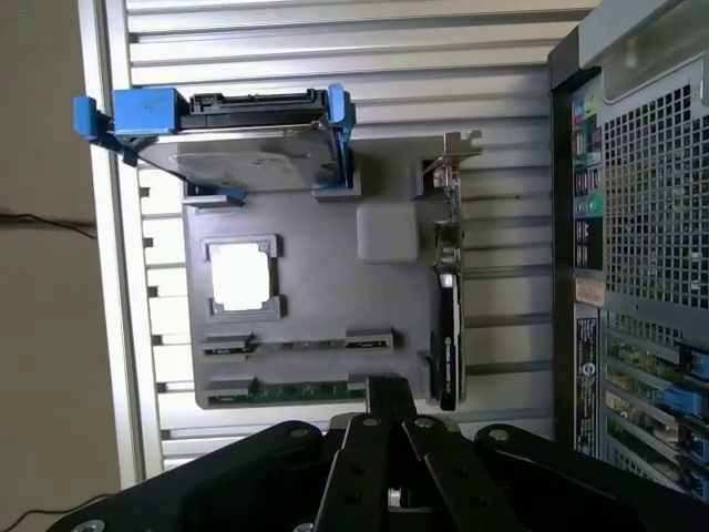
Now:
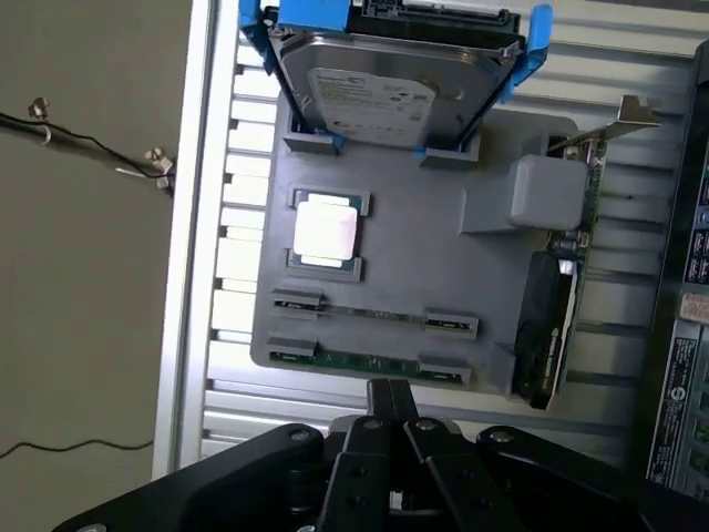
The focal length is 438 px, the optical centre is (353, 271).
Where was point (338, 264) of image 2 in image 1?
[259, 305]
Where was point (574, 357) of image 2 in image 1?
[494, 351]
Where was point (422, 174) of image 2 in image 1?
[322, 209]
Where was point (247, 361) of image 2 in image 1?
[194, 408]
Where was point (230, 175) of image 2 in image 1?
[150, 239]
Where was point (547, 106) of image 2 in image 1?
[427, 128]
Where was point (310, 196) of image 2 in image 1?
[221, 248]
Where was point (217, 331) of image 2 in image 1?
[164, 384]
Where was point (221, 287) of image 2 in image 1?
[159, 343]
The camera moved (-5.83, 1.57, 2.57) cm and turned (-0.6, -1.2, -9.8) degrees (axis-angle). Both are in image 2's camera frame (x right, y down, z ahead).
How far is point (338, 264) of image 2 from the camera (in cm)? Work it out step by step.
In image 1: (259, 305)
Lens distortion: small
Corrected for the turn = (259, 305) rotated by (0.6, 1.2, 9.8) degrees = (265, 285)
Disparity in x = 265 - 338 = -73 px
Pixels from centre = 265 - 353 = -88 px
Depth = (focal length × move right - pixels from centre × move ahead) / disparity = (438 × (-5.83) - (-88) × 2.57) / (-73) = (-2553.54 - (-226.16)) / (-73) = -2327.38 / (-73) = 31.9 cm
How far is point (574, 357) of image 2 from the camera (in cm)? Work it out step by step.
In image 1: (494, 351)
Lens distortion: small
Corrected for the turn = (494, 351) rotated by (0.6, 1.2, 9.8) degrees = (488, 371)
Disparity in x = 488 - 574 = -86 px
Pixels from centre = 488 - 353 = 135 px
Depth = (focal length × move right - pixels from centre × move ahead) / disparity = (438 × (-5.83) - 135 × 2.57) / (-86) = (-2553.54 - 346.95) / (-86) = -2900.49 / (-86) = 33.7 cm
